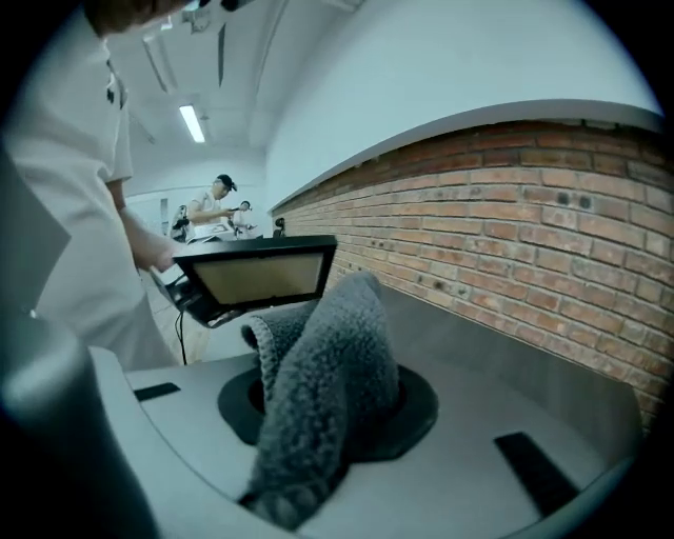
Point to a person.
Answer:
[216,205]

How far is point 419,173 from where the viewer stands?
0.587m

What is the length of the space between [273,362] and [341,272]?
1.164 metres

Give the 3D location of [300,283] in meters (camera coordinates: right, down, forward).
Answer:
(-0.041, 0.022, 0.185)

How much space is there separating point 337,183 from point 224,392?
4.227 ft

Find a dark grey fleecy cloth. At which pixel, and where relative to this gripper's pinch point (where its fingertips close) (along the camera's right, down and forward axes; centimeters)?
[328,391], offset (0.4, -0.1, -5.1)

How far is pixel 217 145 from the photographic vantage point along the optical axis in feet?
8.867

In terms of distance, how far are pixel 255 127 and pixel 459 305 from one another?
396.7 cm

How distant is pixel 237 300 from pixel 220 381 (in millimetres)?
266

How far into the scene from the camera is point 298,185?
1495 millimetres

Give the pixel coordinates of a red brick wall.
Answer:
(527, 243)

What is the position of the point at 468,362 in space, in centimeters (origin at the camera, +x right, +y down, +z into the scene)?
(33.7, 24.8, 29.9)

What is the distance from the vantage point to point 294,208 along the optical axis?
6.858 ft

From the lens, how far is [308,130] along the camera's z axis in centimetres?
116.9

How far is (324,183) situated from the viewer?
1307mm

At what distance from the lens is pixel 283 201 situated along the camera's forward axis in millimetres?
2258

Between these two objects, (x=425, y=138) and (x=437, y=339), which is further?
(x=425, y=138)

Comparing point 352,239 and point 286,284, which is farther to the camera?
point 352,239

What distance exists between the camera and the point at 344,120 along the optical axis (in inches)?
29.20

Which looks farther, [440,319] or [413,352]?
[440,319]
